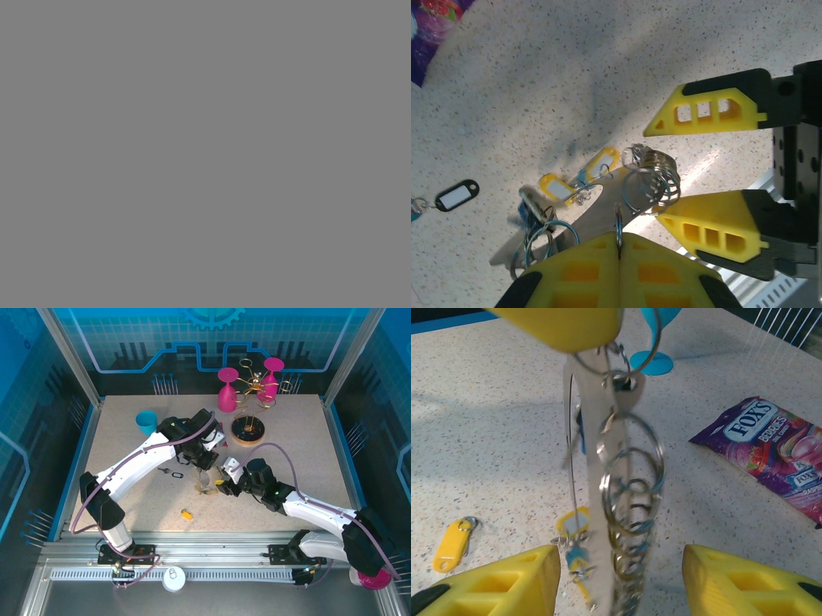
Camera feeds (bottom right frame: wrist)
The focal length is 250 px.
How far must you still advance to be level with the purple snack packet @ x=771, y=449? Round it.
8 in more.

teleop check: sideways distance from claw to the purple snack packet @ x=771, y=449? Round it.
Best guess: 7 in right.

